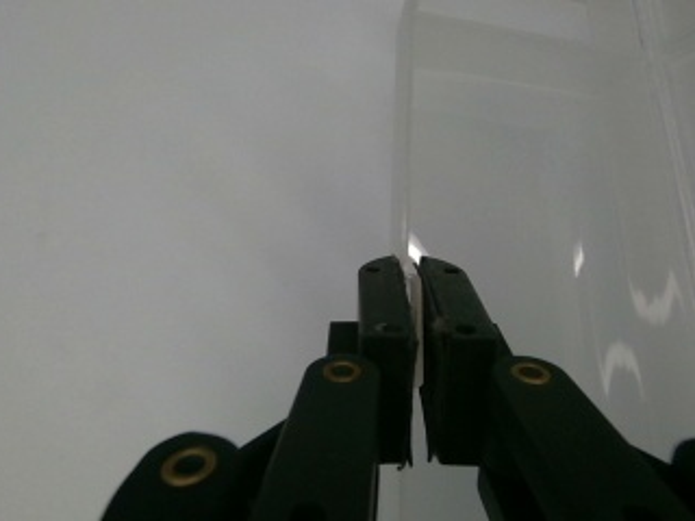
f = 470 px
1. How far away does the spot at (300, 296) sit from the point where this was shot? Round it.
0.16 m.
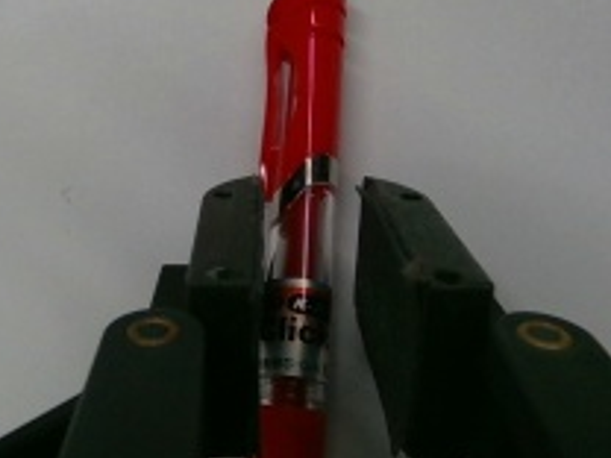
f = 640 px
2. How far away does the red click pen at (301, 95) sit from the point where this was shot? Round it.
0.10 m.
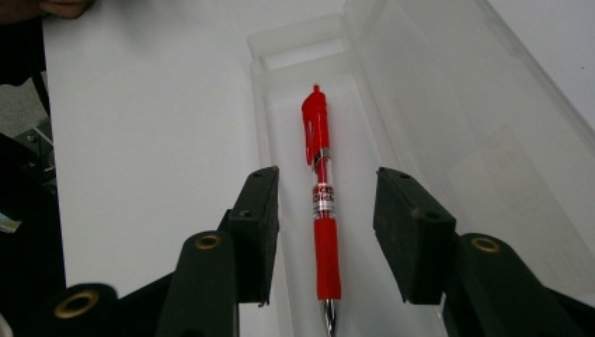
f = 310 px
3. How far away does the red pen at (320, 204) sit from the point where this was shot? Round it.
0.16 m.
